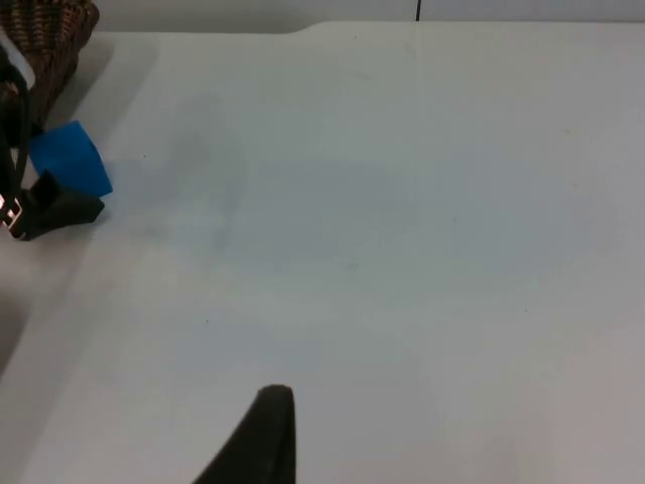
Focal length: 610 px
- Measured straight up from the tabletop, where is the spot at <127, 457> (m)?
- about 0.000m
